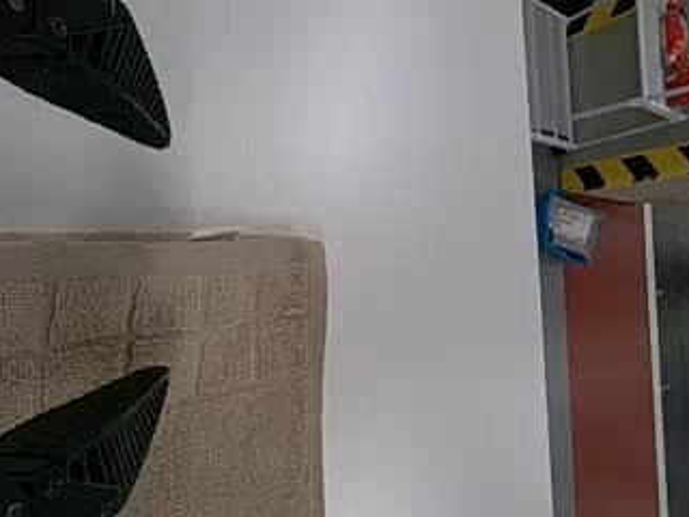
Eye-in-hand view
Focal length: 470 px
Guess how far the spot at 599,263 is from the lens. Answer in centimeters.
About 214.0 centimeters
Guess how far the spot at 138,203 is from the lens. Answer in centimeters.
About 19.9 centimeters
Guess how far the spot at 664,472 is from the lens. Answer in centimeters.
About 244.9 centimeters
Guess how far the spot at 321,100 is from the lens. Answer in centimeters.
About 25.8 centimeters
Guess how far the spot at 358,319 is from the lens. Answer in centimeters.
About 26.9 centimeters
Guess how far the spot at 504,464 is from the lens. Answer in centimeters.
About 34.5 centimeters
